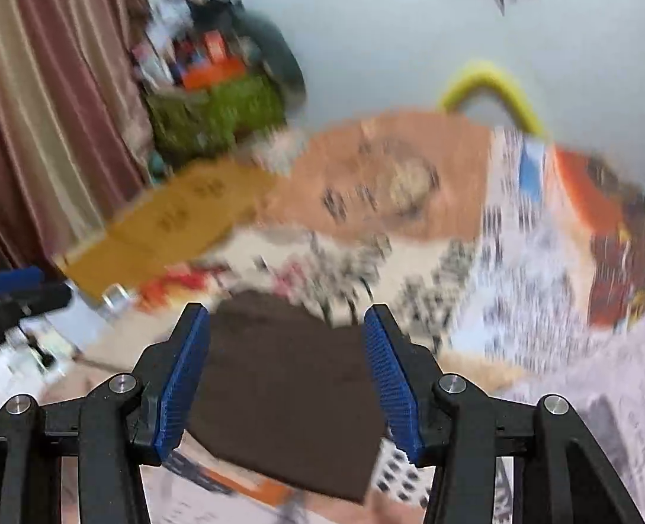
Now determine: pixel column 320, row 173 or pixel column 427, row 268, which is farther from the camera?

Pixel column 320, row 173.

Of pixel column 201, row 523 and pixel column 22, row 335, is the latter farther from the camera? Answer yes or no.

Yes

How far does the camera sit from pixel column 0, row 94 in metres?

It's about 0.964 m away.

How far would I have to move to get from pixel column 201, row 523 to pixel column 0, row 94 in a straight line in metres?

approx 1.706 m

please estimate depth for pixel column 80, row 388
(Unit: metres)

Pixel column 80, row 388 sits about 0.367 m away.

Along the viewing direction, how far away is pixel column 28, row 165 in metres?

I'd say 1.156 m.

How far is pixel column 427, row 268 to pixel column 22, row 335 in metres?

0.880 m or so.

